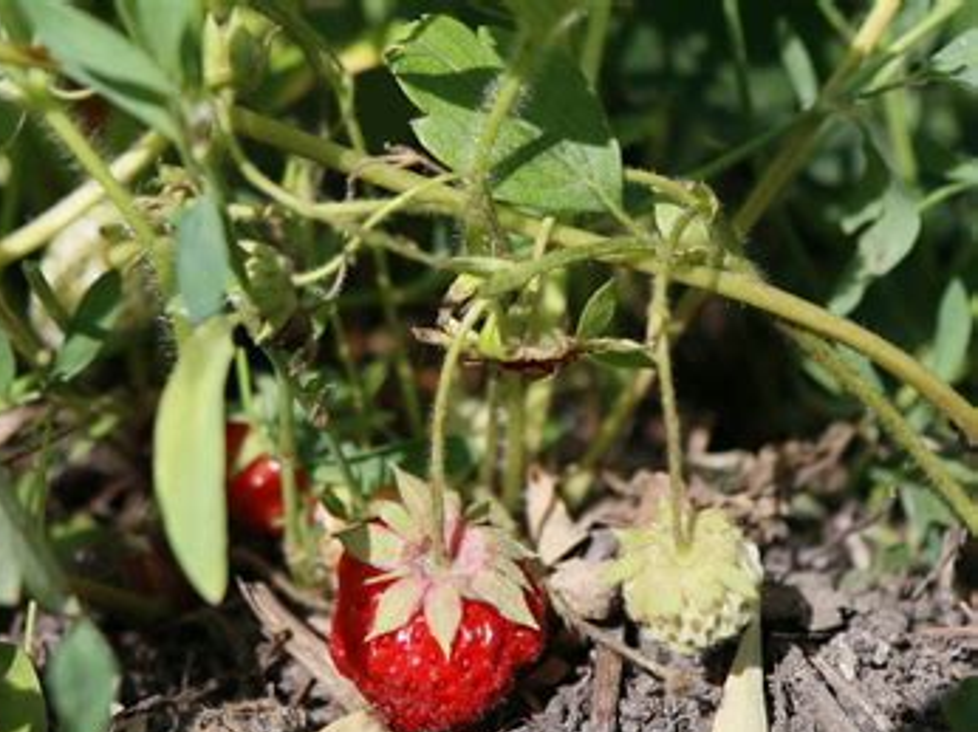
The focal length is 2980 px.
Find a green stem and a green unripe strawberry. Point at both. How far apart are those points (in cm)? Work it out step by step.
Green stem: at (671, 388), depth ≈ 37.6 cm
Green unripe strawberry: at (688, 580), depth ≈ 38.7 cm
Difference across the image ≈ 2.5 cm
Depth difference = 38.7 - 37.6 = 1.1 cm
Distance = √(difference across the image² + depth difference²) = √(2.5² + 1.1²) = 2.7 cm
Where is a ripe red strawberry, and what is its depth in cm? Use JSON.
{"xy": [433, 614], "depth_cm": 39.2}
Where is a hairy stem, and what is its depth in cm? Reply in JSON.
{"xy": [442, 428], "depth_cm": 38.3}
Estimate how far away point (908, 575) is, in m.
0.45
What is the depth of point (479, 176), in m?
0.38
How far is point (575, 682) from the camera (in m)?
0.42
